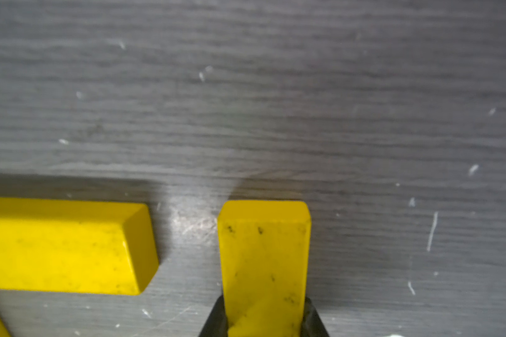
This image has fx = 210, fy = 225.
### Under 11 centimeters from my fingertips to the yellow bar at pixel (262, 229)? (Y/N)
Y

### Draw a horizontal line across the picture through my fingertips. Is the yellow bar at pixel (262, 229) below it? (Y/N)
N

